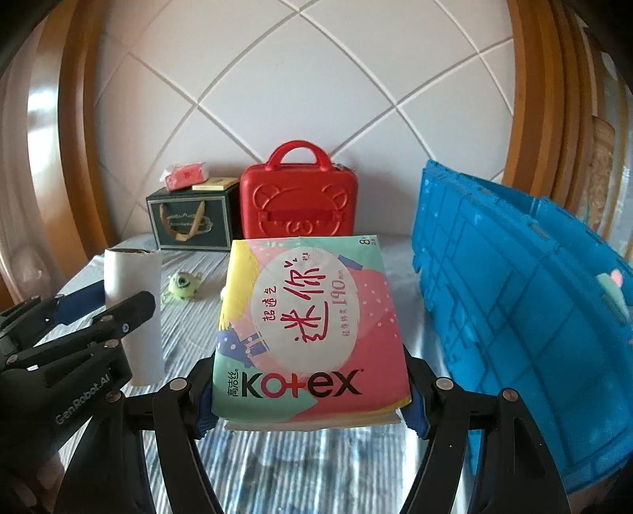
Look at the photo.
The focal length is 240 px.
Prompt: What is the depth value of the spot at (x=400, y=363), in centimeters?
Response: About 8.1 cm.

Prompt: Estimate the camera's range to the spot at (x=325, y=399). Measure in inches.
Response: About 2.9 in.

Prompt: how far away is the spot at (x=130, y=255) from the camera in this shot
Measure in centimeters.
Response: About 12.6 cm.

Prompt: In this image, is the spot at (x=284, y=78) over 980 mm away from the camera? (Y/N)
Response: N.

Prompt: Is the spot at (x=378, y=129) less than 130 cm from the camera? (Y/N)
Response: Y.

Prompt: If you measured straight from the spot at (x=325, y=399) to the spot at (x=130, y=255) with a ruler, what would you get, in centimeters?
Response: About 14.3 cm.

